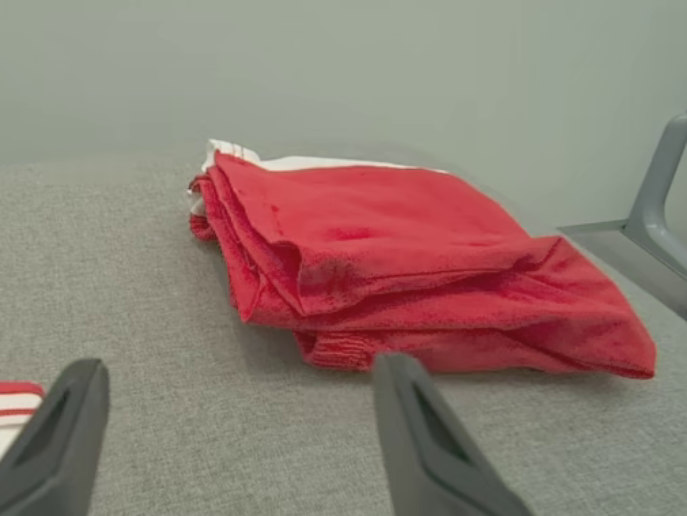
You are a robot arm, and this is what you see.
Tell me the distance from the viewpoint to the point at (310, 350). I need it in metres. 0.259 metres.
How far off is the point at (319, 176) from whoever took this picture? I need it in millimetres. I'd estimate 346 millimetres.
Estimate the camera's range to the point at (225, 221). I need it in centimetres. Close to 28.5 centimetres.
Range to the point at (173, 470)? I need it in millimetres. 210 millimetres or so.
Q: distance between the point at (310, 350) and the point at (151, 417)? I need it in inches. Close to 2.6 inches.
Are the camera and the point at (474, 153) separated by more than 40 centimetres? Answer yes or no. yes
